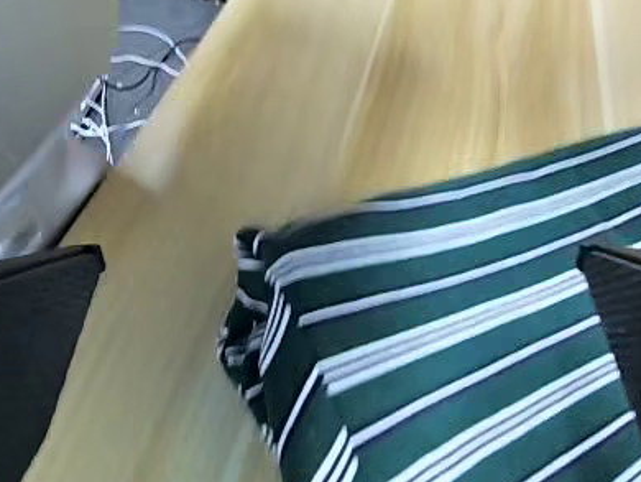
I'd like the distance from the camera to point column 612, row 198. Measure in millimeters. I'd say 244 mm.
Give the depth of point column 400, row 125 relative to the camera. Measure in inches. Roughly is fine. It's about 10 in away.
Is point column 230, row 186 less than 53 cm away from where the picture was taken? yes
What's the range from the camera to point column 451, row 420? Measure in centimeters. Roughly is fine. Around 18 cm.
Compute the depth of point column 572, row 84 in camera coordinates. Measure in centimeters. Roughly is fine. Depth: 30 cm.
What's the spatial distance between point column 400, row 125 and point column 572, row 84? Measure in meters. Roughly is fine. Approximately 0.12 m.
